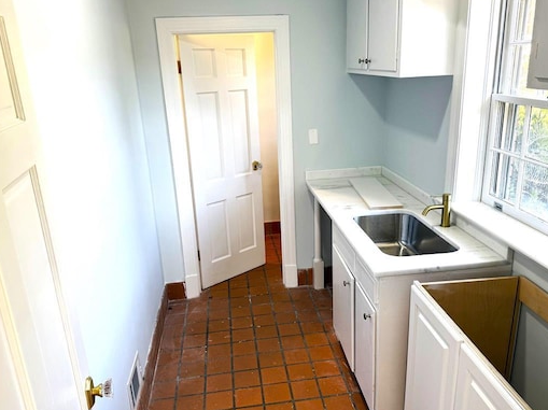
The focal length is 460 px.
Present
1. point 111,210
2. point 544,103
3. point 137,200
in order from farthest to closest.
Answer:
1. point 137,200
2. point 111,210
3. point 544,103

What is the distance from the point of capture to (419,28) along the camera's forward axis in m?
2.23

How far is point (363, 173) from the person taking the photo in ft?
11.5

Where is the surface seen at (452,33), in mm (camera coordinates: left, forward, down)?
(-871, 2218, -832)

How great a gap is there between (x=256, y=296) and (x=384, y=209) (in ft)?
4.63

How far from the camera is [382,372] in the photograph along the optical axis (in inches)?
81.4

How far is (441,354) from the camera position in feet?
5.30

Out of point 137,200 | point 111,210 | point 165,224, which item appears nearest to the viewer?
point 111,210

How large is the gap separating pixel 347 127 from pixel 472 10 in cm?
143

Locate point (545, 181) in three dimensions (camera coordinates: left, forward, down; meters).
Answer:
(-1.15, 1.89, -0.10)

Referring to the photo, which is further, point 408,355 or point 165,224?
point 165,224

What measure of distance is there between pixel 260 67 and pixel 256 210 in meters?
1.44

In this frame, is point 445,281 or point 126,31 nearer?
point 445,281

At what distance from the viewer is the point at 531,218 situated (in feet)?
6.41

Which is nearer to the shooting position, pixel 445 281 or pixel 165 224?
pixel 445 281

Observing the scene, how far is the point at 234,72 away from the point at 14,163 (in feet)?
9.51

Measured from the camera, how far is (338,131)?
3.42 m

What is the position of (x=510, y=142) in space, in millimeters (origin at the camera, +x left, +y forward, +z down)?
(-1107, 2102, -292)

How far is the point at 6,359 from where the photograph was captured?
2.47ft

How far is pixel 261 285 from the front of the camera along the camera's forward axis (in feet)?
12.5

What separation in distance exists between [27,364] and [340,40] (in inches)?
117

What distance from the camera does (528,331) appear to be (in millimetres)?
1809

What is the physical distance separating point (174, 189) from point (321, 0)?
1685mm
